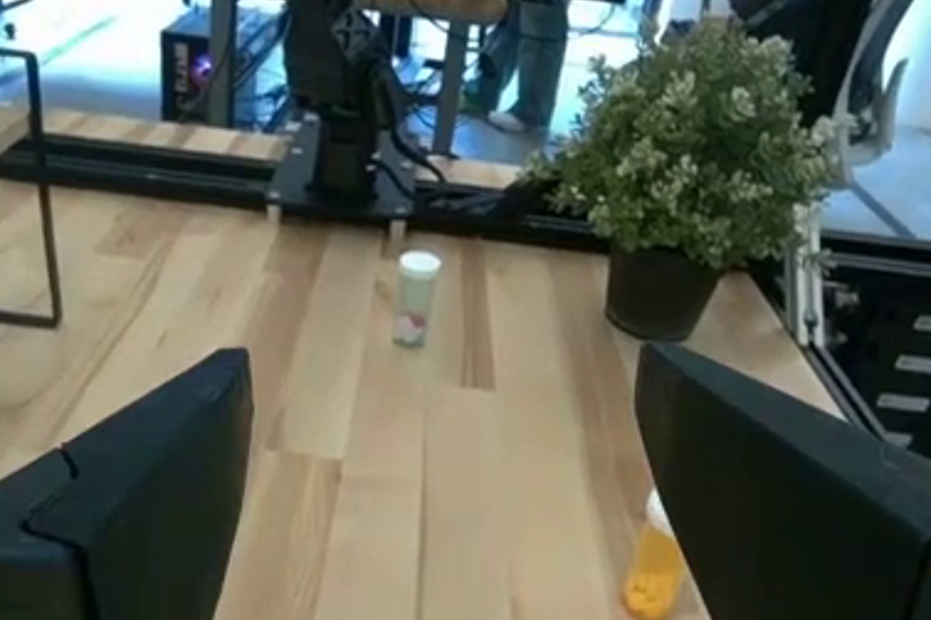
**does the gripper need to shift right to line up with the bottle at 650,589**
yes

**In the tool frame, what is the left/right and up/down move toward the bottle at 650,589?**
It's 117 mm to the right and 218 mm down in the gripper's frame.

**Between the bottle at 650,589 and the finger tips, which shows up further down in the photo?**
The bottle at 650,589 is further down in the photo.

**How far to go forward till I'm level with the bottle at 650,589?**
About 192 mm, forward only.

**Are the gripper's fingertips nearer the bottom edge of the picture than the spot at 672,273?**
Yes.

